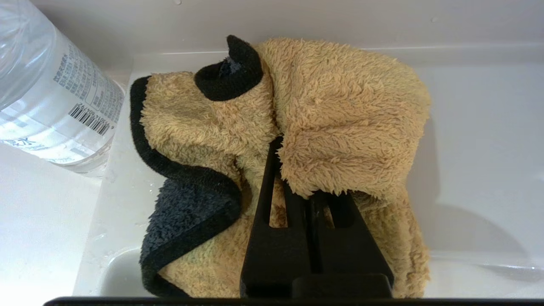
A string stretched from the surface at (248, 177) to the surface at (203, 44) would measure 10.4 centimetres.
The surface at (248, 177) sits 14.2 centimetres from the camera.
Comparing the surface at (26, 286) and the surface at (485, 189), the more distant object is the surface at (26, 286).
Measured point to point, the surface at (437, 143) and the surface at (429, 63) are 6.1 centimetres apart.
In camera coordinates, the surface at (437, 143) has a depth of 17.0 centimetres.
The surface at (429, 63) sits 19.1 centimetres from the camera.
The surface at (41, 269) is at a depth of 21.5 centimetres.
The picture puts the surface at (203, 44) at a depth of 18.9 centimetres.
